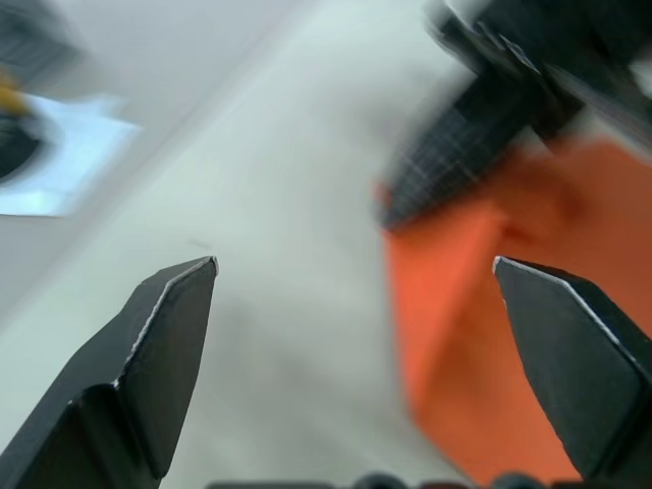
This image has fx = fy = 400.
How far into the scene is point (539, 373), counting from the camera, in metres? 0.084 metres
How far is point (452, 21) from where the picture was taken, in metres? 0.125 metres
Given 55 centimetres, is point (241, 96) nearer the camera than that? Yes
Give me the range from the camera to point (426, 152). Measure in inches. 5.8 inches
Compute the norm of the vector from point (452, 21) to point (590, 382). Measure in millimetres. 110 millimetres
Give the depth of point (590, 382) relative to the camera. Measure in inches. 2.7 inches
